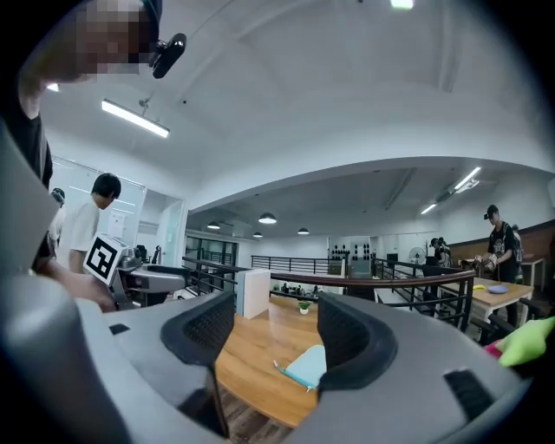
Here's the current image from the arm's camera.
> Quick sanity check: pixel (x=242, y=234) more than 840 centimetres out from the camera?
No.
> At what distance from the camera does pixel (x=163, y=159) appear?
217.8 centimetres or so.
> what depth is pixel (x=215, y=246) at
Roughly 629.6 centimetres from the viewpoint.
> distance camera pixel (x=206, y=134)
Pixel (x=206, y=134) sits about 224.4 centimetres away.
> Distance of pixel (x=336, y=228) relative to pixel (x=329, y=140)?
Just about 467.4 centimetres.
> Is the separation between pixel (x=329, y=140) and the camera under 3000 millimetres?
Yes.
